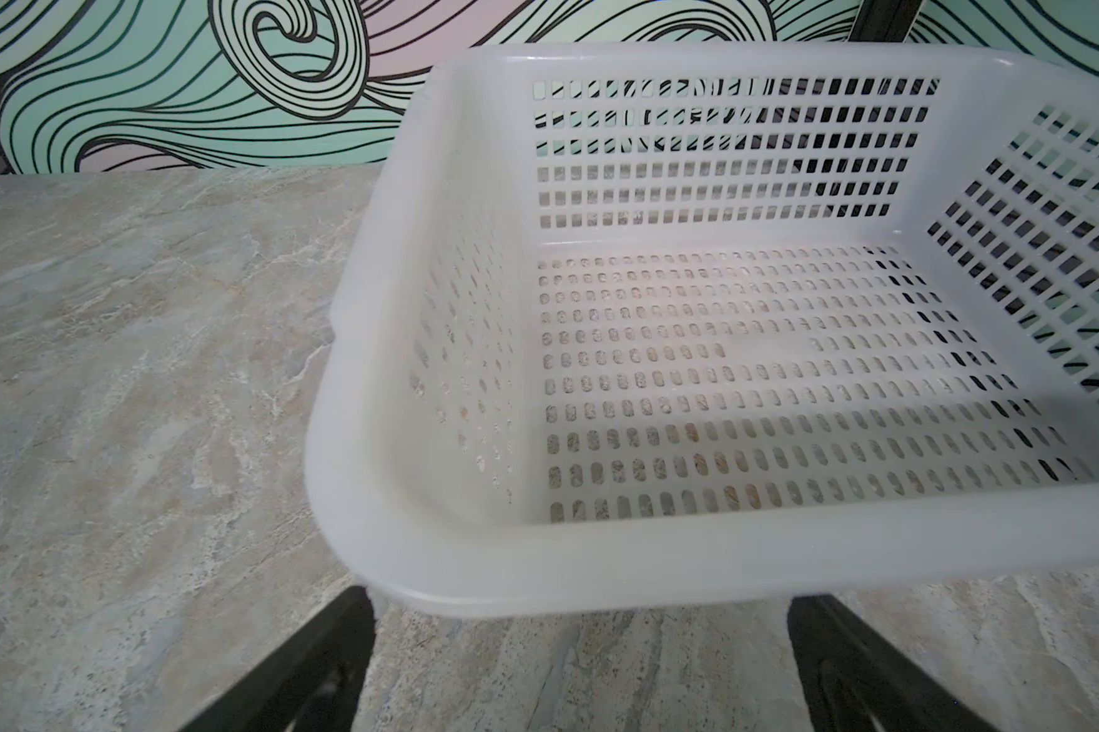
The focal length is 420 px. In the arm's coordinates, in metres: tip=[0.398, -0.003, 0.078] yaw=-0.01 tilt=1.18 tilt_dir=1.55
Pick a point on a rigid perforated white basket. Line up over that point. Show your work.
Rigid perforated white basket: at (676, 563)
Spot straight below the gripper: (572, 609)
Error right in the image ≈ 0.017 m
Error up in the image ≈ 0.000 m
Image right, in the arm's axes = (cos(yaw), sin(yaw)) = (cos(-0.01), sin(-0.01)) = (1.000, -0.010)
Image up, in the arm's axes = (-sin(yaw), cos(yaw)) = (0.010, 1.000)
Move = error right × image right + error up × image up = 0.017 × (1.000, -0.010) + 0.000 × (0.010, 1.000) = (0.017, 0.000) m
Target = tip + move = (0.398, -0.003) + (0.017, 0.000) = (0.415, -0.003) m
Distance to move = √(0.017² + 0.000²) = 0.017 m
Lined up before the move (within 0.02 m)? 0.017 < 0.02, so yes
